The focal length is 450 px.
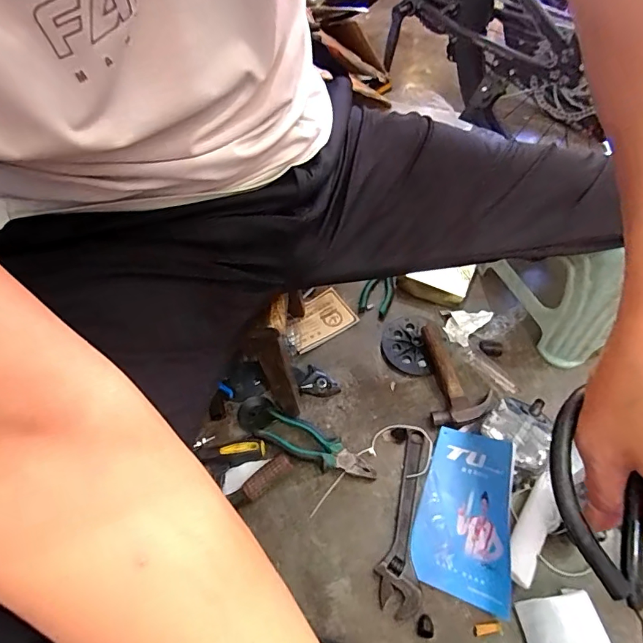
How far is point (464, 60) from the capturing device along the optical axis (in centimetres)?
93.6

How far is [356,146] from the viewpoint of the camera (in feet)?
1.55

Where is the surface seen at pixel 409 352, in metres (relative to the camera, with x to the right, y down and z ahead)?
(0.151, 0.053, 0.768)

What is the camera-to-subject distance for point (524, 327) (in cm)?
79.0

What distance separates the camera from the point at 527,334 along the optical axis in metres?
0.78

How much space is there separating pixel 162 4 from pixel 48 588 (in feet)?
0.89

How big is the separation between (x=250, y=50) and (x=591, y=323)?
63.5cm

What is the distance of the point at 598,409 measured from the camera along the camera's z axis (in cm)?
20.8

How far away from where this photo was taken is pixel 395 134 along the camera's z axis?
0.49 m

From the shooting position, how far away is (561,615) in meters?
0.50

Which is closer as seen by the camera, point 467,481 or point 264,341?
point 264,341

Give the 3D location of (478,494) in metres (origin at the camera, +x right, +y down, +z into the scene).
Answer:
(0.215, 0.237, 0.611)

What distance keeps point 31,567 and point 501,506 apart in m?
0.54

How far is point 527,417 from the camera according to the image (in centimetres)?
65.2

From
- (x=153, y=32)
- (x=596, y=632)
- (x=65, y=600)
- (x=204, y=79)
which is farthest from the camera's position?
(x=596, y=632)

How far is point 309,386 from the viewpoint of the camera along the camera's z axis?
74.1cm

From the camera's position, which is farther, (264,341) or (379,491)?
(379,491)

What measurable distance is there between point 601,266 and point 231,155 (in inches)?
21.97

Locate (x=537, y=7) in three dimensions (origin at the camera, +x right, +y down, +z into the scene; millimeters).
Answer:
(359, -521, 739)

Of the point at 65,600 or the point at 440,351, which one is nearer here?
the point at 65,600

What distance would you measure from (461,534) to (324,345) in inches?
14.01

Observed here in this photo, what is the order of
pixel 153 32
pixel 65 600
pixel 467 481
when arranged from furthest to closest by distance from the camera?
1. pixel 467 481
2. pixel 153 32
3. pixel 65 600

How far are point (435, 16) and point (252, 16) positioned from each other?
87.7 cm
